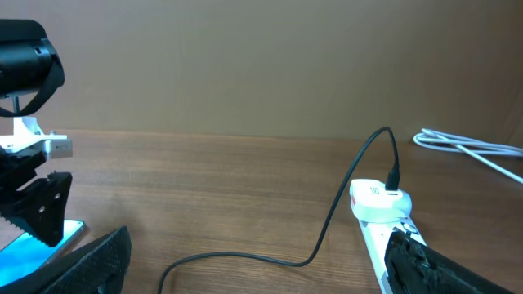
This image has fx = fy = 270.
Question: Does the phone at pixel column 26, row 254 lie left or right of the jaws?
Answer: left

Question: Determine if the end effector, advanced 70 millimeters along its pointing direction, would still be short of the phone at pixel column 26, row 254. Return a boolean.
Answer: true

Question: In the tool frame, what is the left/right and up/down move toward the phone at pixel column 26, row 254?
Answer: left: 275 millimeters; down: 174 millimeters

